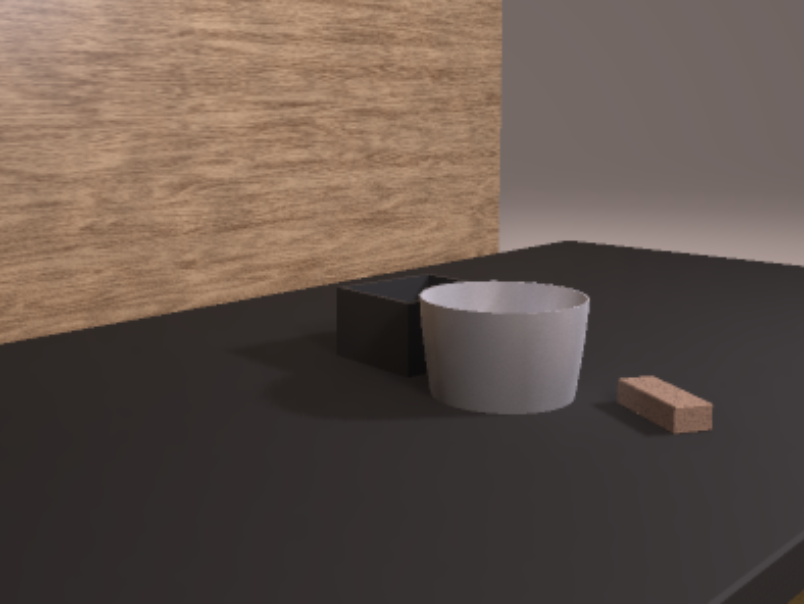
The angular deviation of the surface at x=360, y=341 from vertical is 0°.
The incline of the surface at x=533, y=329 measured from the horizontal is 86°.
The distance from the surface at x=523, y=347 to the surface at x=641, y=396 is 81 millimeters.
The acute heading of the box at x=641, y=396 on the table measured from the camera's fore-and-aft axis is 19°.
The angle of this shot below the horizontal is 11°.
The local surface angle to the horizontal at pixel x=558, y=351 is 83°.
